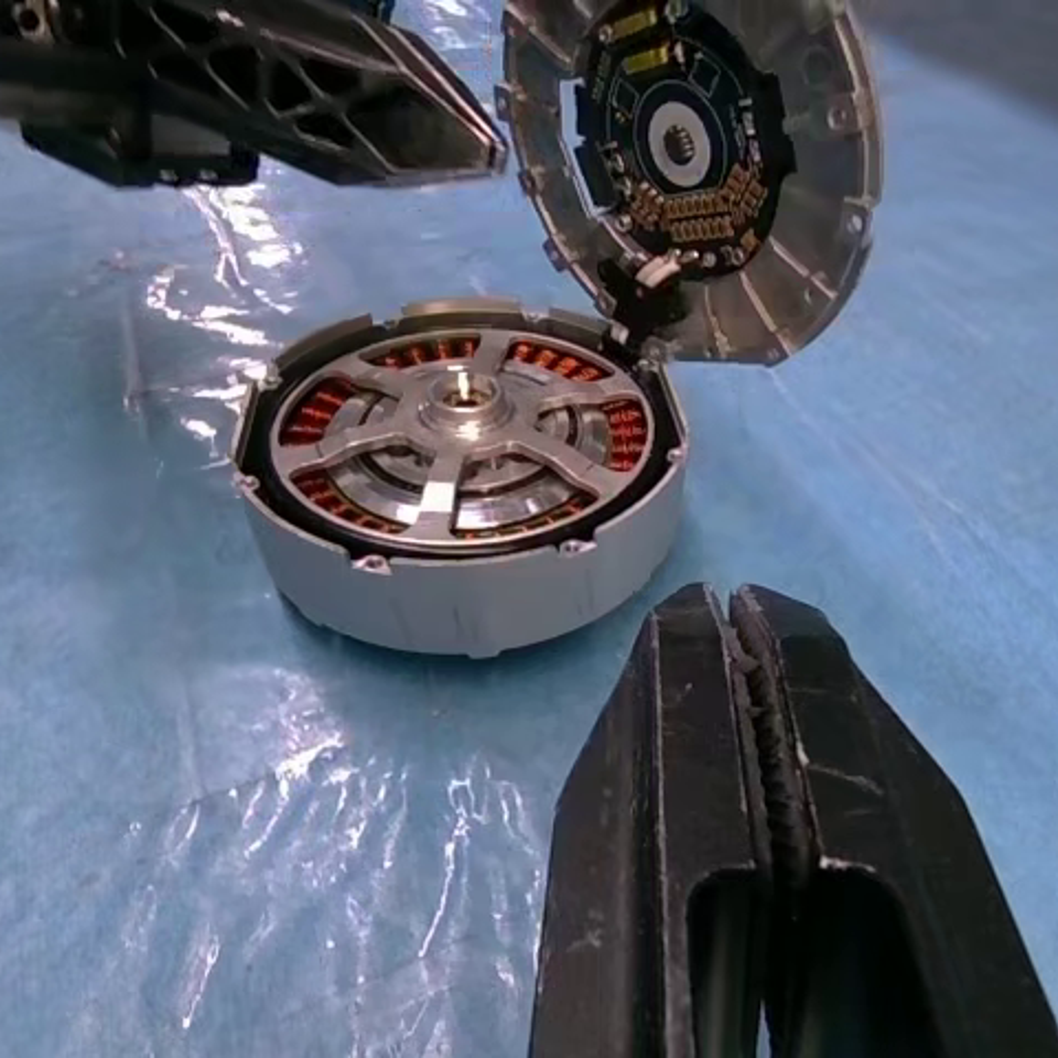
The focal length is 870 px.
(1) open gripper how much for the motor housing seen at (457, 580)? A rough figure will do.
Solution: roughly 0.08 m
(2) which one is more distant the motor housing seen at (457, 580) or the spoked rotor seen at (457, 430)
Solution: the spoked rotor
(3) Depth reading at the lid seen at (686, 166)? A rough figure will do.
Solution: roughly 0.17 m
